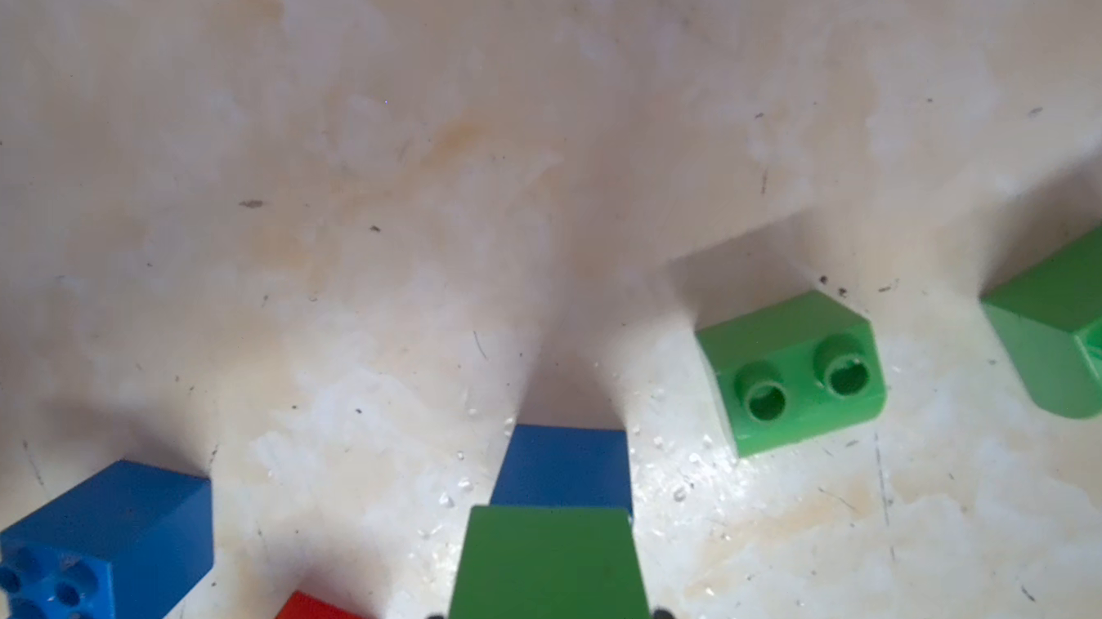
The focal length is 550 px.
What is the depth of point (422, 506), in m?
0.167
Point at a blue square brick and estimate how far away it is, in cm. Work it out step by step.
Position in the image: (565, 467)
Endpoints: (502, 463), (630, 473)
Span in pixels = √((630 - 502)² + (473 - 463)²) = 128 px
Real span ≈ 3.2 cm
Distance from the camera = focal length · real span / span in pixels = 550 · 3.2 / 128 = 13.8 cm
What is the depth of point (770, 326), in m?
0.128
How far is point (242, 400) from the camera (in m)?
0.166
